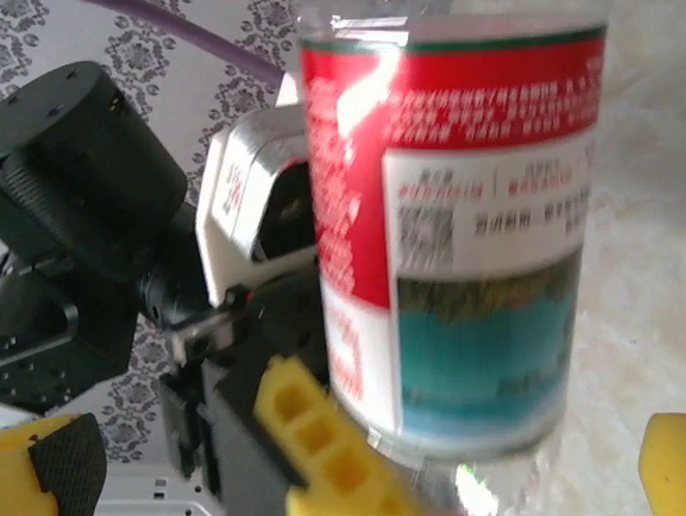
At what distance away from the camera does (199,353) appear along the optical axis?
0.584 ft

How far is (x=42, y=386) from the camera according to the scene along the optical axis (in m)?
0.259

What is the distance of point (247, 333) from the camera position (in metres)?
0.182

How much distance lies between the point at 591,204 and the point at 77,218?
358mm

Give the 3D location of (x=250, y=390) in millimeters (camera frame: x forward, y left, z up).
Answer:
(151, 25, -36)

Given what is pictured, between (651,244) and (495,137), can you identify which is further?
(651,244)

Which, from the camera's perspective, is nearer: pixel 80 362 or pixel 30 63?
pixel 80 362

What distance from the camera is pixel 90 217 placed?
0.678ft

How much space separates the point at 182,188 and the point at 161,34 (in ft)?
1.679

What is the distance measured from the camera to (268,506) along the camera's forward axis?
14.4 cm

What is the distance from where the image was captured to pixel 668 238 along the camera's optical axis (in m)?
0.350

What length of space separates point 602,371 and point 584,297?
0.187 ft

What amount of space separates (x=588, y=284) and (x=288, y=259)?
0.287 metres

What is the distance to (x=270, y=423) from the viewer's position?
0.143 metres

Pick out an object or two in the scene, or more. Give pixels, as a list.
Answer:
- bottle (460,214)

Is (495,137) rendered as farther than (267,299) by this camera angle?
No

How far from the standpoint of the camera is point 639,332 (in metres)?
0.351

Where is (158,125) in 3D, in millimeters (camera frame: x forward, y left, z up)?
(685, 228, 165)
